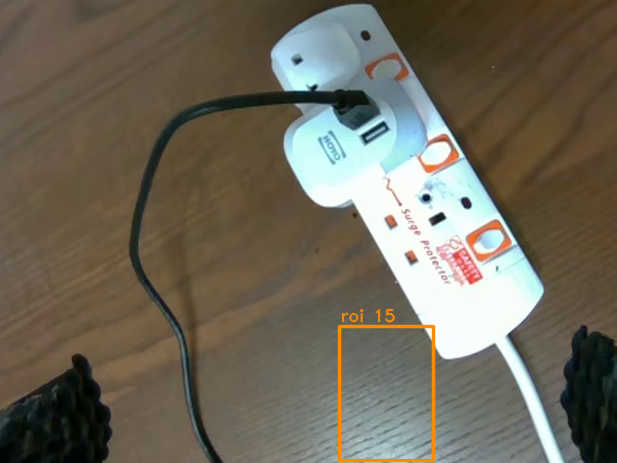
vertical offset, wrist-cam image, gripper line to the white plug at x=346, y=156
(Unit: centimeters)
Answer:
Up by 0.7 centimetres.
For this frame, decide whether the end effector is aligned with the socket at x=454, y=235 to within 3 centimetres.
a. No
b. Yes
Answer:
a.
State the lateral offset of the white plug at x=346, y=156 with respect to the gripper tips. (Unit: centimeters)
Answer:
Right by 1.2 centimetres.
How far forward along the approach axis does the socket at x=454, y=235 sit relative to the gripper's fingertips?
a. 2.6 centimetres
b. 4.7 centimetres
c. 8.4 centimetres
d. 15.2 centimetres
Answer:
d.
